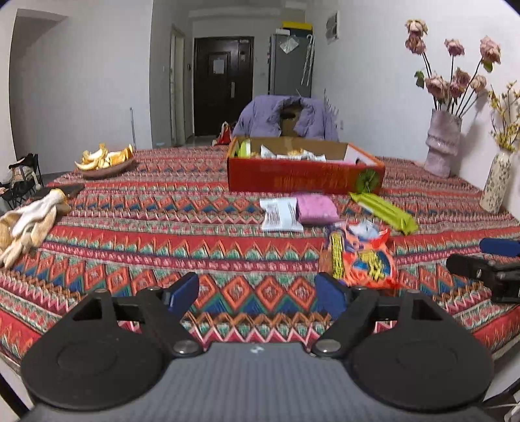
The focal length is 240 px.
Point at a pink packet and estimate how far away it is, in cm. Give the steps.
Position in the image: (317, 207)
Opposite edges: (296, 210), (337, 210)
Span in the image = 337 - 296 = 41 px
True span: about 6.7 cm
Depth = focal length * true span / span in the image = 240 * 6.7 / 41 = 39.2 cm
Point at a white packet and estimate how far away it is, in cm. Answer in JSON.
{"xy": [279, 214], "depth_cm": 37.0}
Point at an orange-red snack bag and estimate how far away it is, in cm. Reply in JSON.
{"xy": [360, 256], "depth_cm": 26.6}
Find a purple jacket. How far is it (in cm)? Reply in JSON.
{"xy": [263, 118], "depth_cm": 131.9}
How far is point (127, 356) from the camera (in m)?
0.049
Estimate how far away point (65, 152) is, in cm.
252.8
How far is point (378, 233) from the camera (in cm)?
30.1
